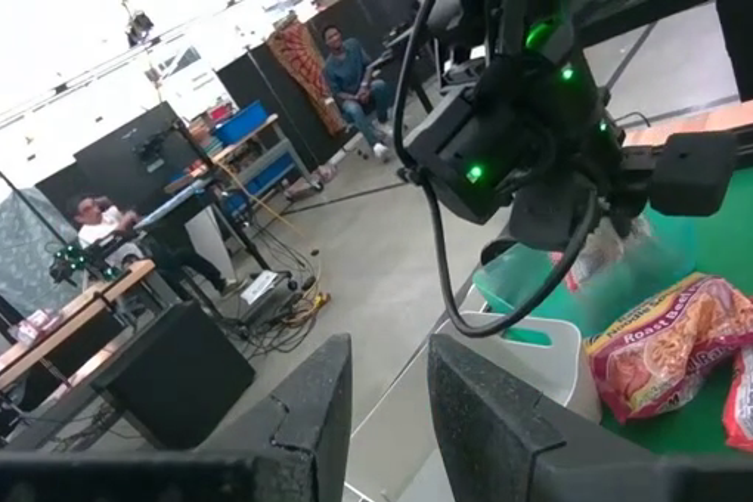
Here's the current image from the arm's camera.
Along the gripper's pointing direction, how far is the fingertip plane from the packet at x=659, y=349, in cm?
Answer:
21.2 centimetres
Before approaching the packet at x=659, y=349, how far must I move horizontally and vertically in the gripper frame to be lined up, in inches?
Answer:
Right by 8.6 inches and down by 4.6 inches
